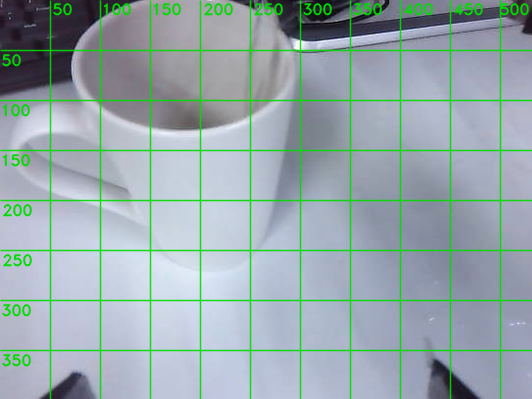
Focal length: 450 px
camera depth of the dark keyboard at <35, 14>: 33.0 centimetres
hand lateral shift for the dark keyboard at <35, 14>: Left 18.7 centimetres
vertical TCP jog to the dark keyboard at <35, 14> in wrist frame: Up 4.0 centimetres
